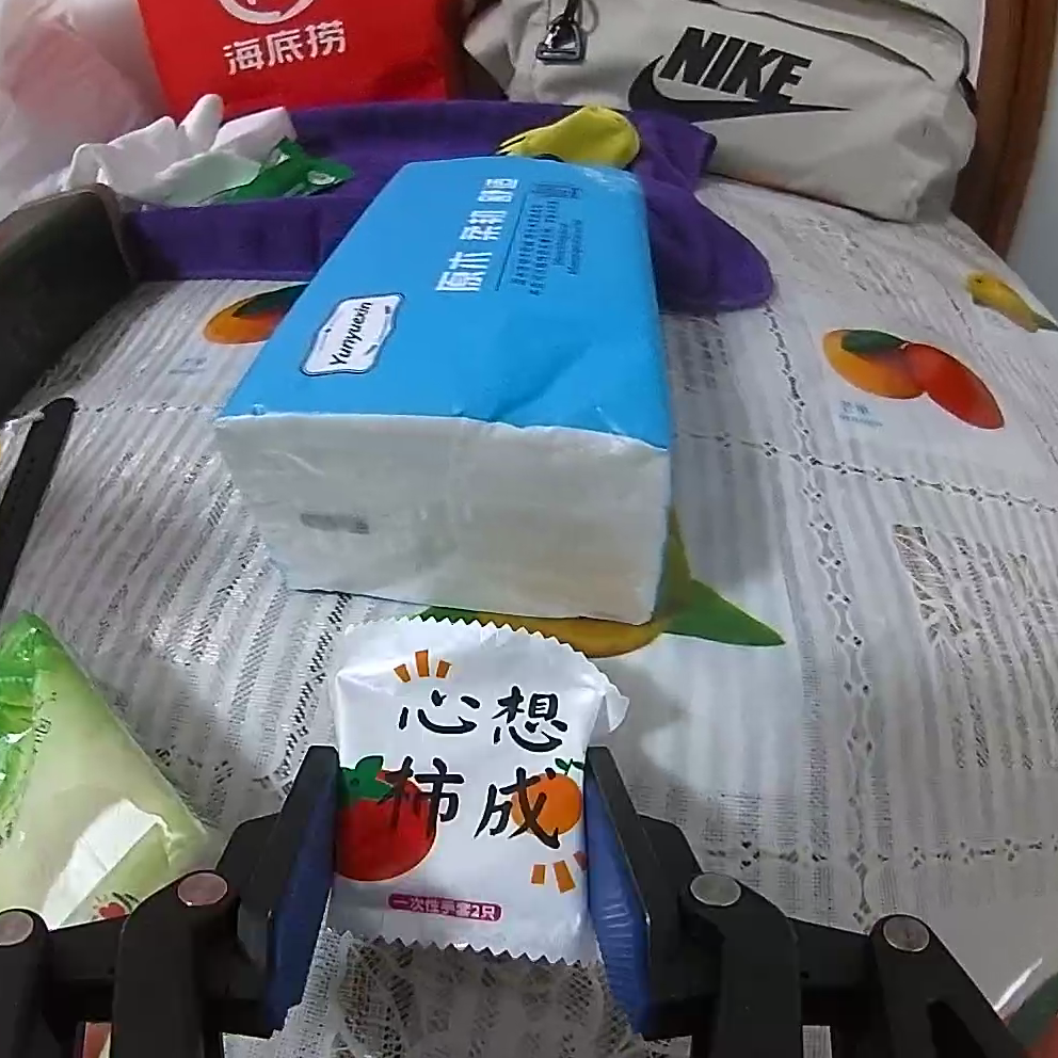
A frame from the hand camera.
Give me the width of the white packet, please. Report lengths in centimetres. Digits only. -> 4.2
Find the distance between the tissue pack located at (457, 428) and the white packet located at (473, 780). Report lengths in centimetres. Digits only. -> 6.1
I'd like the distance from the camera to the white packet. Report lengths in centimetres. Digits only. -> 11.1
